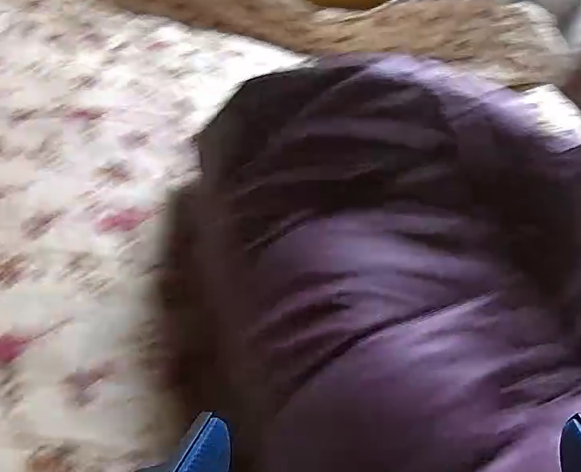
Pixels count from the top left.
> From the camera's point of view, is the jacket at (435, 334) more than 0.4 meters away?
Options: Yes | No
No
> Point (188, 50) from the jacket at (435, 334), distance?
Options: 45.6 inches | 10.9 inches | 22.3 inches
22.3 inches
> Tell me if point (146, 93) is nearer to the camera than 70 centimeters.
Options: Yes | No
Yes
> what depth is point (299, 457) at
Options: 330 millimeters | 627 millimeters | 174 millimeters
174 millimeters
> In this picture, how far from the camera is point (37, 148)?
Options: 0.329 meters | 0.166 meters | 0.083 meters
0.329 meters
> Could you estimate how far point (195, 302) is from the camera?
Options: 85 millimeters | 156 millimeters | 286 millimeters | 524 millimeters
286 millimeters
